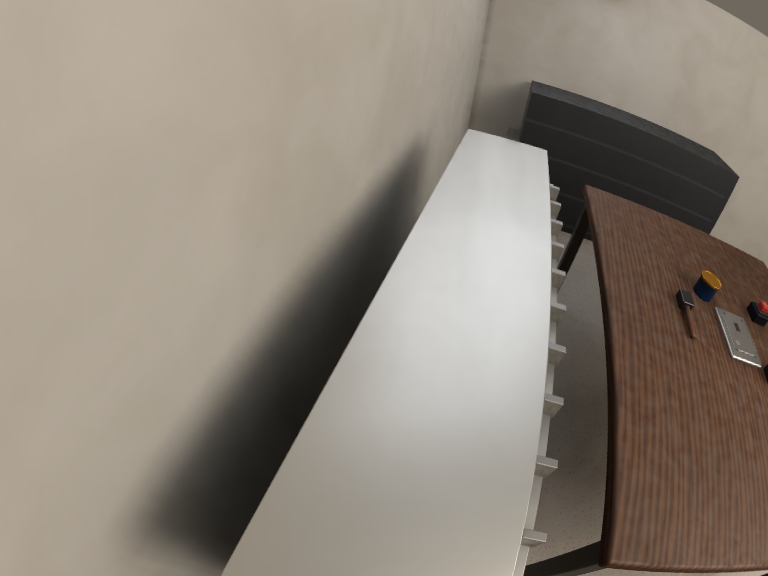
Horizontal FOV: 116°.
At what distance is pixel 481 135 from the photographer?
1246mm

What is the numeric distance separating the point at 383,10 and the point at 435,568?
3.417ft

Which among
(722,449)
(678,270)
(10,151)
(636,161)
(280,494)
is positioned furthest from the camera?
(636,161)

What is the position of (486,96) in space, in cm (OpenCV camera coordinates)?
(86.8, -162.2, 286.9)

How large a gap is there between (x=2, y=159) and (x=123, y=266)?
0.606 feet

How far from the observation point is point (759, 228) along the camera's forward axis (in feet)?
7.924

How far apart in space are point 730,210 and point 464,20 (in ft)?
10.008

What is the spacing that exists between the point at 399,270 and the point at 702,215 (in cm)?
291.1

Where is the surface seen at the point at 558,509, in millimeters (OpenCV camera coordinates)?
(725, 921, 1283)

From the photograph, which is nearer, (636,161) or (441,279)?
(441,279)

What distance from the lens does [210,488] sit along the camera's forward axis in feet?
2.083

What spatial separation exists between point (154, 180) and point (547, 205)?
0.885 metres

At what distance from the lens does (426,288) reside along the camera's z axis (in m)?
0.651

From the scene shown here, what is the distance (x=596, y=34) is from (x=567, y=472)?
3.003m

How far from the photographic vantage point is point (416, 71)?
114.4cm

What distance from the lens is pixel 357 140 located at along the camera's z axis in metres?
0.871

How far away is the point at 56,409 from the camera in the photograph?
0.909 ft

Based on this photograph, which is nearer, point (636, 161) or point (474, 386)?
point (474, 386)

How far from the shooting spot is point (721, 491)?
23.26 inches

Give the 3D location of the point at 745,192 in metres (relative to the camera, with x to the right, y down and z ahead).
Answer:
(3.350, -0.885, 2.316)

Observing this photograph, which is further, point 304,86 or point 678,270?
point 678,270

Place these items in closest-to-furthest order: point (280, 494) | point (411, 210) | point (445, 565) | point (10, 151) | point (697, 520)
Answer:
point (10, 151) → point (445, 565) → point (280, 494) → point (697, 520) → point (411, 210)

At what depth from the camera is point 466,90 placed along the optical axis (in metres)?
2.405
